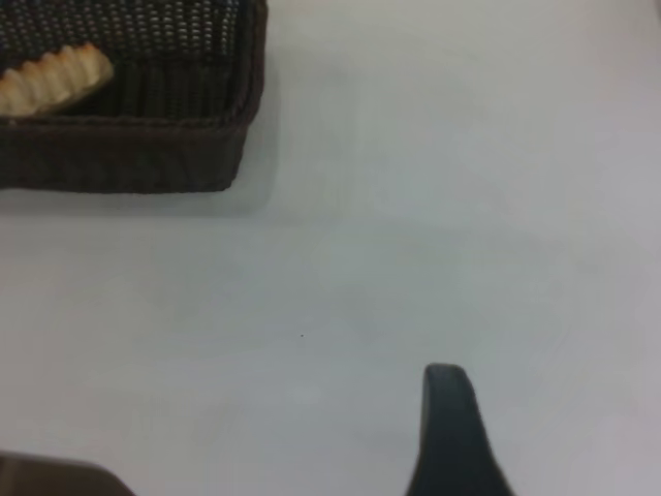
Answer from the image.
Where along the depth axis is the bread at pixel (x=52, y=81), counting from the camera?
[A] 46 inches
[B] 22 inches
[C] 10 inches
B

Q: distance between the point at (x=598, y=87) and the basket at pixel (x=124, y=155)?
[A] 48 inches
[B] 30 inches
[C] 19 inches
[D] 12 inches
C

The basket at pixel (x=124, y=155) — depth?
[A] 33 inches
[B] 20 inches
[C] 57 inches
B

